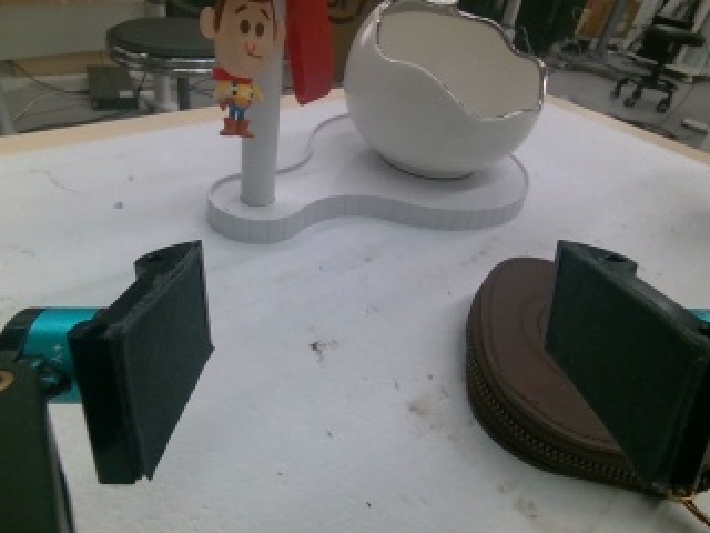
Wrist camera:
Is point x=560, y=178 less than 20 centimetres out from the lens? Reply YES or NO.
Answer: NO
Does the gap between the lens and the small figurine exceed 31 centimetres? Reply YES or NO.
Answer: NO
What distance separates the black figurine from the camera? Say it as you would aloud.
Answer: Can't see any black figurine
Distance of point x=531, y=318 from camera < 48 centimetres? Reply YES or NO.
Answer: YES
